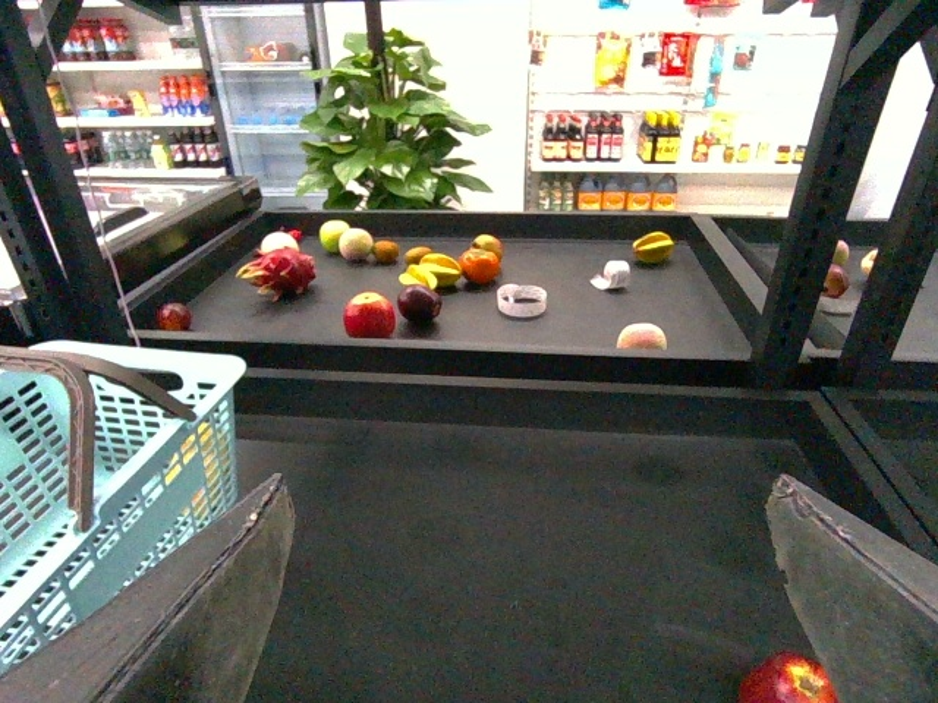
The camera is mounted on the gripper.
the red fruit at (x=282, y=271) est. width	9.2 centimetres.
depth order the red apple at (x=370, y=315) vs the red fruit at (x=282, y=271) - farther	The red fruit.
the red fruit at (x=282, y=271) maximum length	13.7 centimetres.
